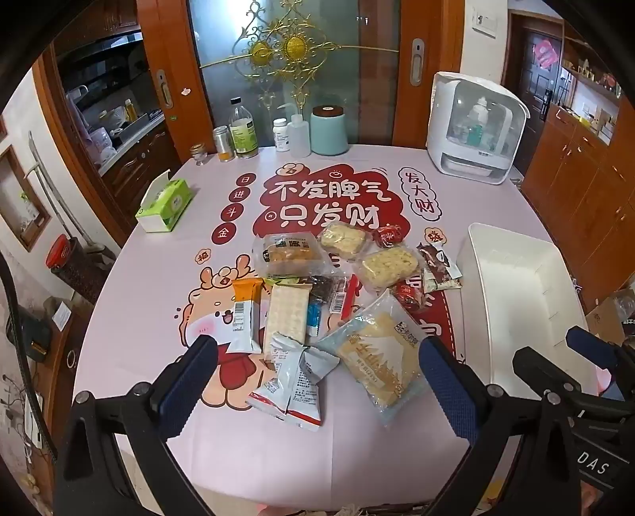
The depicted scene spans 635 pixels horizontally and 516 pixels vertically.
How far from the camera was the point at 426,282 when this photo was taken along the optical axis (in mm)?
370

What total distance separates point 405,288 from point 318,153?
1.623ft

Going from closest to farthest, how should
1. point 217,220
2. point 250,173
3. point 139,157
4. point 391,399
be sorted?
1. point 391,399
2. point 217,220
3. point 250,173
4. point 139,157

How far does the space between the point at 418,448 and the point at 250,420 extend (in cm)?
23.1

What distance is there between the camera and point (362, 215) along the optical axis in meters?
0.50

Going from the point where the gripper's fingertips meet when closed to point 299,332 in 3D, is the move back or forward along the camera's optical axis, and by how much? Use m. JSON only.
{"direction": "forward", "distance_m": 0.199}

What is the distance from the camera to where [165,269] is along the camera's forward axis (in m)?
0.44

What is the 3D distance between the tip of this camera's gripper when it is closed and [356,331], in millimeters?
208

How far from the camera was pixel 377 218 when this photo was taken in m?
0.49

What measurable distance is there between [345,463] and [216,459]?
0.18 metres

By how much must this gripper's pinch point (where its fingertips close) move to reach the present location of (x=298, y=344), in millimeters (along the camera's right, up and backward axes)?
(-23, -66, -182)

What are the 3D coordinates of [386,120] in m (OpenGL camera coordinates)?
(0.230, 0.482, -0.667)

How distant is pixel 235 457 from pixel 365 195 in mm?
561

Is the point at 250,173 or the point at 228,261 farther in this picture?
the point at 250,173

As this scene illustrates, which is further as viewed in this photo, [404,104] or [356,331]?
[404,104]

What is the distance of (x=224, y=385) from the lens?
30.8 centimetres

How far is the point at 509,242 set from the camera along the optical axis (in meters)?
0.36

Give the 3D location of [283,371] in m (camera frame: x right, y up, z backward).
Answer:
(-0.037, -0.119, -0.265)

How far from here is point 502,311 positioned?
13.45 inches

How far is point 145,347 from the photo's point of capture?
340mm

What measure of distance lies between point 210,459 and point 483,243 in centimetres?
57.4

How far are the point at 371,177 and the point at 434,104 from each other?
0.31 meters

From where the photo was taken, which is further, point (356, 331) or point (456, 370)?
point (356, 331)

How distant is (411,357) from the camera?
293 millimetres

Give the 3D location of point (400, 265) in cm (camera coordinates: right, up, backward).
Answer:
(13.5, 0.6, -37.4)

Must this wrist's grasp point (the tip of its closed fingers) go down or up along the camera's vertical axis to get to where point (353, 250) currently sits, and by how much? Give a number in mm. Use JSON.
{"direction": "up", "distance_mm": 66}

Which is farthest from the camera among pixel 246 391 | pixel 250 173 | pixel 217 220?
pixel 250 173
